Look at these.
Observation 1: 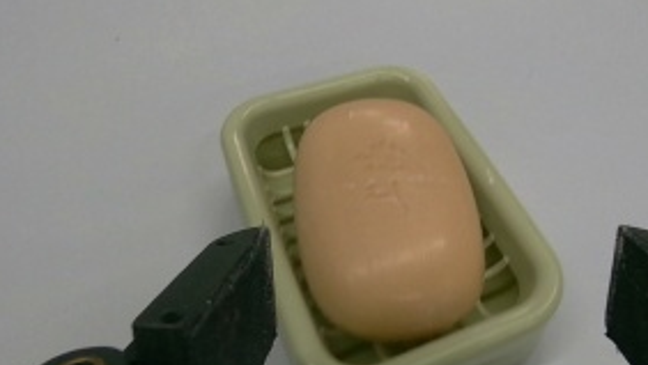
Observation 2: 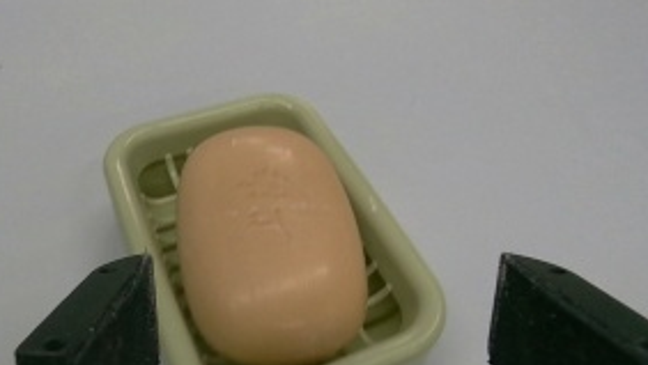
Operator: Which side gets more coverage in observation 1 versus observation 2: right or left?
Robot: Left
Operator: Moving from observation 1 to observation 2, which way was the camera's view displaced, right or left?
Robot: Right
